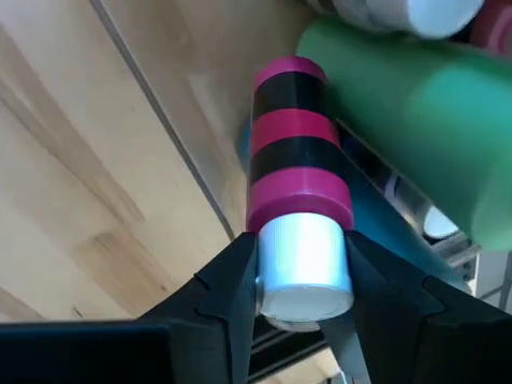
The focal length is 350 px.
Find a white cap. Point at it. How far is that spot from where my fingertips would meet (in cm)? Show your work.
Where the fingertips would meet: at (307, 248), depth ≈ 10.9 cm
White cap: at (305, 282), depth ≈ 8.7 cm
Ahead = object depth − fingertip depth = 8.7 − 10.9 = -2.2 cm
Right of the fingertips ≈ -0.3 cm
Down from the fingertips ≈ 0.5 cm
Total distance = √(ahead² + right² + down²) = √((-2.2)² + (-0.3)² + 0.5²) = 2.3 cm
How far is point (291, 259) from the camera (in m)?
0.091
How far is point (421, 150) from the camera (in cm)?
10.3
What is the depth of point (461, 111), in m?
0.093
